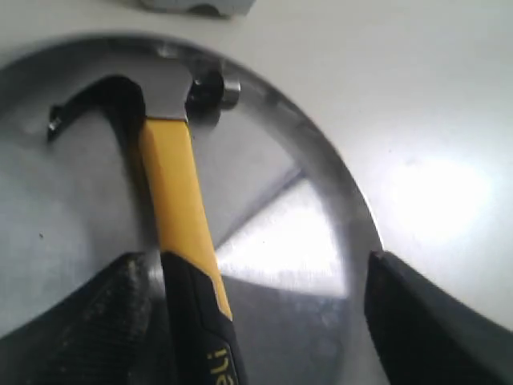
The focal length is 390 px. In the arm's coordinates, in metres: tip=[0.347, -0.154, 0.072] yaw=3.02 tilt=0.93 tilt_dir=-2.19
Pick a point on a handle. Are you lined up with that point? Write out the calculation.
Handle: pixel (207, 354)
Going straight down, the gripper lands at: (172, 302)
Offset right in the image ≈ 0.014 m
Offset up in the image ≈ -0.021 m
Image right, in the arm's axes = (cos(yaw), sin(yaw)) = (cos(3.02), sin(3.02)) = (-0.993, 0.121)
Image up, in the arm's axes = (-sin(yaw), cos(yaw)) = (-0.121, -0.993)
Move = offset right · image right + offset up · image up = 0.014 · (-0.993, 0.121) + (-0.021) · (-0.121, -0.993) = (-0.011, 0.023) m
Target = tip + move = (0.347, -0.154) + (-0.011, 0.023) = (0.336, -0.131) m
Distance to move = √((-0.011)² + 0.023²) = 0.025 m
Lined up (within 0.02 m)? 0.025 ≥ 0.02, so no
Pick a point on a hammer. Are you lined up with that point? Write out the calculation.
Hammer: pixel (152, 127)
Going straight down, the gripper lands at: (172, 302)
Offset right in the image ≈ -0.017 m
Offset up in the image ≈ 0.086 m
Image right, in the arm's axes = (cos(yaw), sin(yaw)) = (cos(3.02), sin(3.02)) = (-0.993, 0.121)
Image up, in the arm's axes = (-sin(yaw), cos(yaw)) = (-0.121, -0.993)
Move = offset right · image right + offset up · image up = -0.017 · (-0.993, 0.121) + 0.086 · (-0.121, -0.993) = (0.006, -0.087) m
Target = tip + move = (0.347, -0.154) + (0.006, -0.087) = (0.353, -0.241) m
Distance to move = √(0.006² + (-0.087)²) = 0.087 m
Lined up (within 0.02 m)? 0.087 ≥ 0.02, so no
